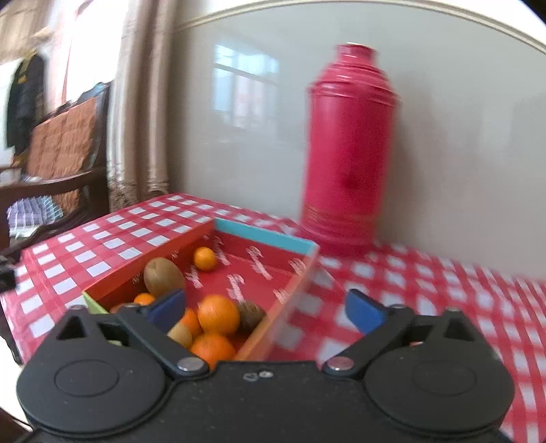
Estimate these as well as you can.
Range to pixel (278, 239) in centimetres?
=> 35.7 cm
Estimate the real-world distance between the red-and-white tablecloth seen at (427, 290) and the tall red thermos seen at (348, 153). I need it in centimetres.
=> 24.3 cm
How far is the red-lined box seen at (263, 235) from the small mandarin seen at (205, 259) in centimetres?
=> 8.9 cm
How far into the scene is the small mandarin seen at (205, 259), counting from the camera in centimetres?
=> 34.1 cm
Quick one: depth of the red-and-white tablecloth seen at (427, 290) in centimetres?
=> 33.2 cm
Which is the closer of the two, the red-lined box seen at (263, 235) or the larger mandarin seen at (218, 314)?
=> The larger mandarin
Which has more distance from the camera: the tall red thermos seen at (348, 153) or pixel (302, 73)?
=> Pixel (302, 73)
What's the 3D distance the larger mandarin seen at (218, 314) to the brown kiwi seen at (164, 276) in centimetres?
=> 8.2 cm
